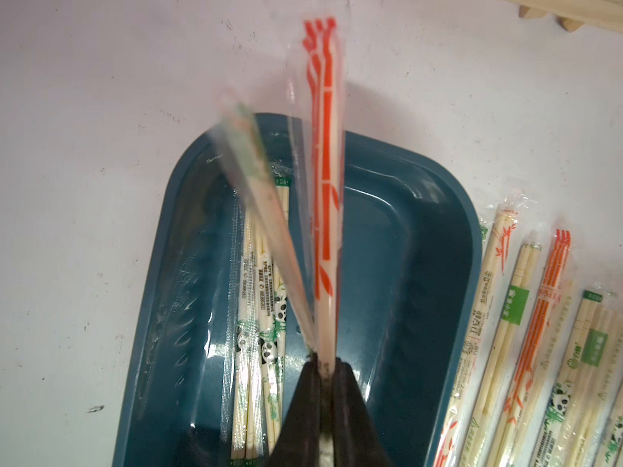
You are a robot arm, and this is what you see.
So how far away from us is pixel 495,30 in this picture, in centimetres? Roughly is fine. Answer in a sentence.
From where the picture was taken, pixel 495,30 is about 19cm away.
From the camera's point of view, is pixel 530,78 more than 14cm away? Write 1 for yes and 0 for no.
1
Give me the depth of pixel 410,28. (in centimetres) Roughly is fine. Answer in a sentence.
The z-distance from the camera to pixel 410,28 is 18cm.
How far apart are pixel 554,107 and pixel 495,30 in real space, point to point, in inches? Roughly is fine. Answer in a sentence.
The direct distance between pixel 554,107 and pixel 495,30 works out to 3in.
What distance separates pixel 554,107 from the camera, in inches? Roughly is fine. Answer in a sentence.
The camera sees pixel 554,107 at a depth of 8in.
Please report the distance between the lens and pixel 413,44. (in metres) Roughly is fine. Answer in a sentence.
Pixel 413,44 has a depth from the camera of 0.18m.
